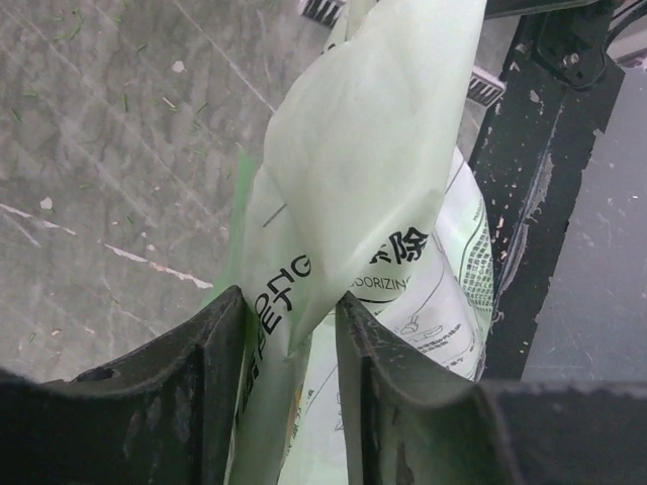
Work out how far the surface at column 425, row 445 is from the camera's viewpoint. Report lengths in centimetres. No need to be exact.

Looks like 5 cm.

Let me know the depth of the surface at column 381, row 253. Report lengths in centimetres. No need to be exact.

Its depth is about 12 cm.

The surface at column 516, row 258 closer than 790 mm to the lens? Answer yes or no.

yes

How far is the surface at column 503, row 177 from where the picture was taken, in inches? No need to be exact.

14 in, roughly.

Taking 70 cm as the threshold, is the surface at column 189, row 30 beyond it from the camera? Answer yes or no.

no

